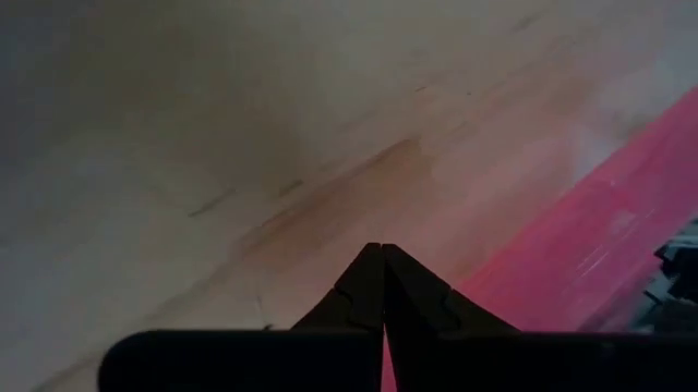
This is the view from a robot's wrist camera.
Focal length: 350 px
- Need the camera-distance difference: point (362, 240) minus point (446, 309). Give it in inches. Leave out the unit.
= 2.7
- What's the distance between point (158, 56) and point (118, 335)? Give it in inches. Leave out the unit.
= 3.2
- Estimate depth: point (34, 135). Give it in inches. Leave out the unit.
= 2.7
- Find out if point (158, 56) is farther than 1 inch from the camera
Answer yes or no.
= Yes.
- Along the viewing direction, how far away is point (329, 304)? Give it in inches. Leave out the unit.
= 2.6
- At what distance from the camera does point (118, 335) appear? Give it in inches. Leave out the unit.
= 4.0
- What's the z-distance of point (381, 291) from the camera? Give it in inches. Leave out the unit.
= 2.8
